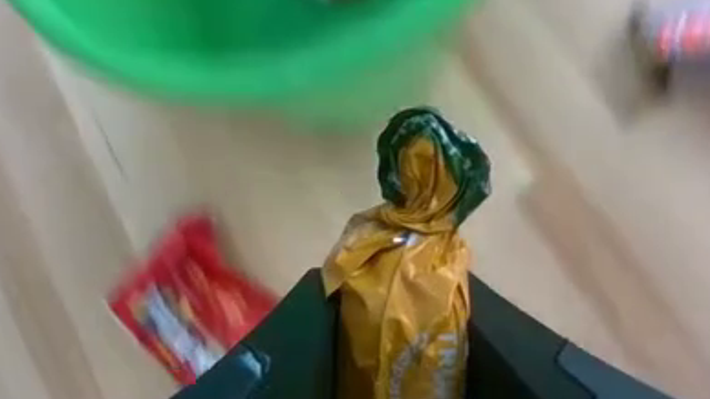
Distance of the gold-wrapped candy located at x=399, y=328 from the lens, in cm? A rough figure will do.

approximately 8cm

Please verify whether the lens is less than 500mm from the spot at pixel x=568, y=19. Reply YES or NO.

YES

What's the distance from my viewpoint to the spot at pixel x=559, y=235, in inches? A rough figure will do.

approximately 10in

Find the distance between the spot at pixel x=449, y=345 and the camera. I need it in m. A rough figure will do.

approximately 0.08m

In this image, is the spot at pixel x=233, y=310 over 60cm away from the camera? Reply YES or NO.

NO

